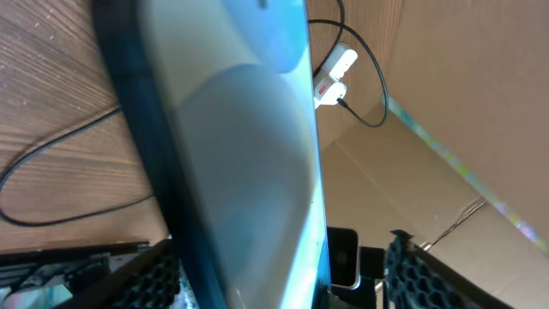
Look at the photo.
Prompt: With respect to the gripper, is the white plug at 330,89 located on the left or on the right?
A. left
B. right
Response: B. right

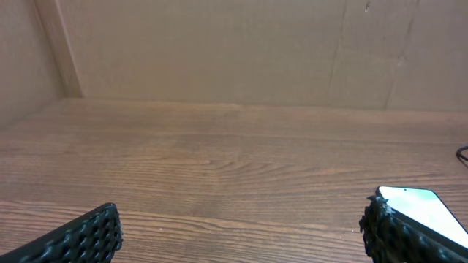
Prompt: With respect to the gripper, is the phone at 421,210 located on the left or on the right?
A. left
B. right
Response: B. right

